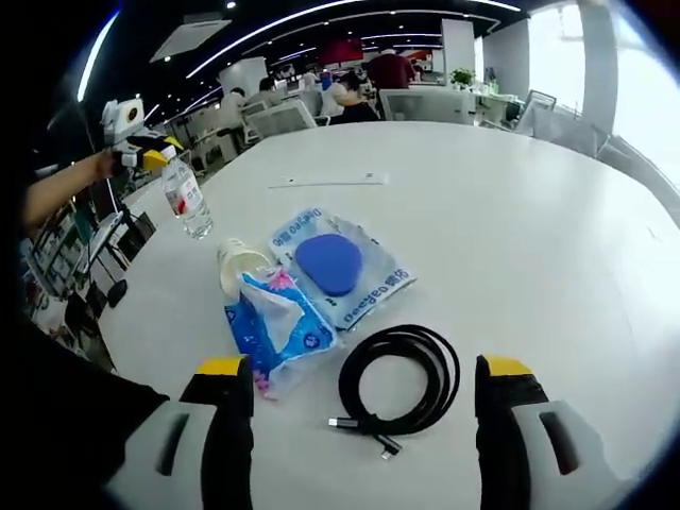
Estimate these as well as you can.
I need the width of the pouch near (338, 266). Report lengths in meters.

The pouch near (338, 266): about 0.075 m.

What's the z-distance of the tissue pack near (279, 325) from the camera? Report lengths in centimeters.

Close to 18.7 cm.

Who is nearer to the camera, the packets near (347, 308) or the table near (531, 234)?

The packets, I think.

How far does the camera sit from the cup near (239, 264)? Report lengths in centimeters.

About 26.0 cm.

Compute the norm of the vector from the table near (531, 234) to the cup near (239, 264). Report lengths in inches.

18.1 in or so.

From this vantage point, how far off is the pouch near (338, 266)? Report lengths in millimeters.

289 mm from the camera.

